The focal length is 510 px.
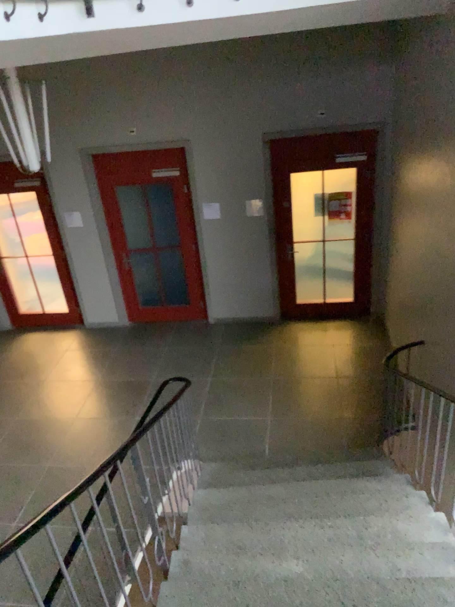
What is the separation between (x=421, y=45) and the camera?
384 cm

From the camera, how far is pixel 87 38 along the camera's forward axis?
286cm

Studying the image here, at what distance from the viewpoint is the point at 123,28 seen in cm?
283

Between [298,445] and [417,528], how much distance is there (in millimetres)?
1706

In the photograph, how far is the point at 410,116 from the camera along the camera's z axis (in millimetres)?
4164

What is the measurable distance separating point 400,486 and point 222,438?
1.76 metres

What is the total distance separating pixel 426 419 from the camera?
4418 millimetres

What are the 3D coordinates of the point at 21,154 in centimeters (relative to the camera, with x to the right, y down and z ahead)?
(-161, -112, 398)

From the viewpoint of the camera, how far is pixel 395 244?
15.4ft

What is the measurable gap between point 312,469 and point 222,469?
0.75m

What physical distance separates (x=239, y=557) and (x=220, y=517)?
55cm

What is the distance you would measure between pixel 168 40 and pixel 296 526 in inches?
120

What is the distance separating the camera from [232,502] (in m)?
3.53

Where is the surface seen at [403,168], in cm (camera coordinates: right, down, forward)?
(153, -112, 440)

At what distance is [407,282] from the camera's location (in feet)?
15.5

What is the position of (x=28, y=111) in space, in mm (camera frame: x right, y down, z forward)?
(-1481, -1387, 3791)

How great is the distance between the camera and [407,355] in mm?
4809
